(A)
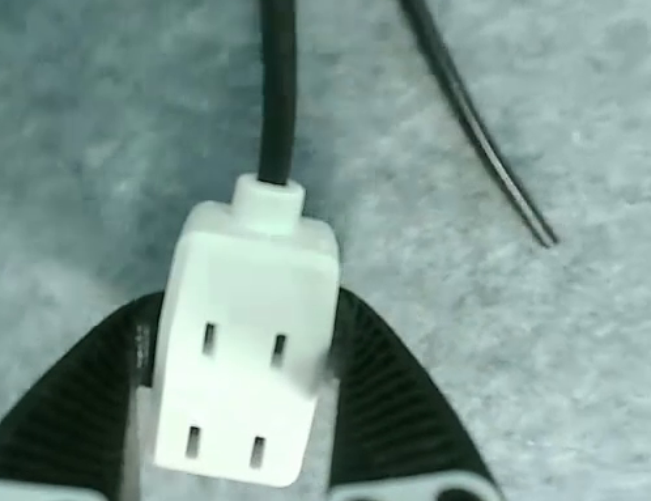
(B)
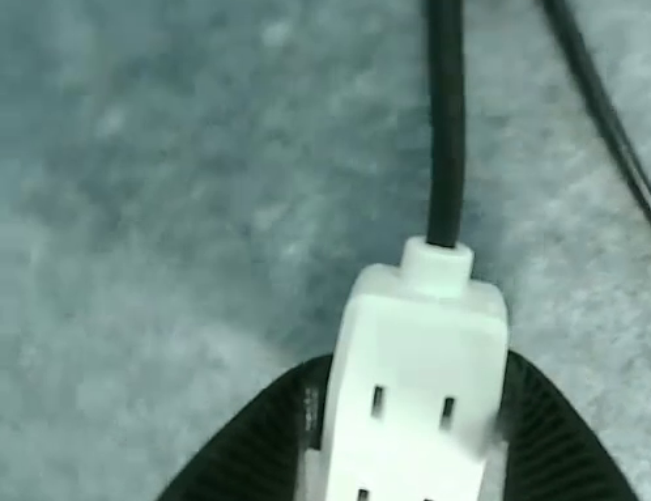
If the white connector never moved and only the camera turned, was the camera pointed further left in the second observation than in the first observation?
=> yes
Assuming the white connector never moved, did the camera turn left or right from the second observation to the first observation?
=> right
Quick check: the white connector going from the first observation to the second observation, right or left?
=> right
